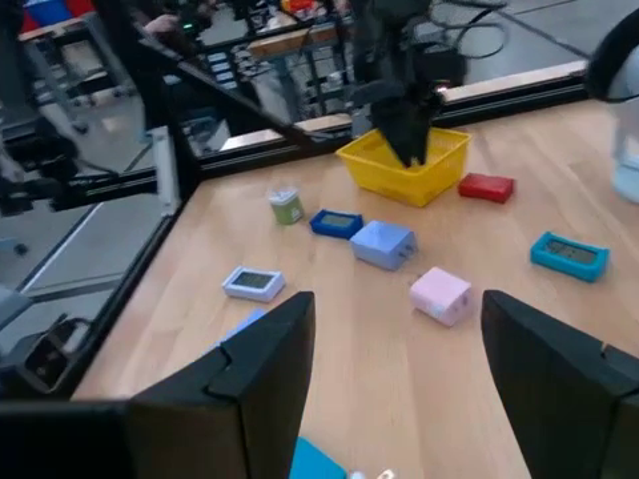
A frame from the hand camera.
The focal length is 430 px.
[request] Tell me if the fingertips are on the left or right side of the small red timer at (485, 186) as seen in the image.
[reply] left
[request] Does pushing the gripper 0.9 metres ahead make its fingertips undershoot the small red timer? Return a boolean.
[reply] false
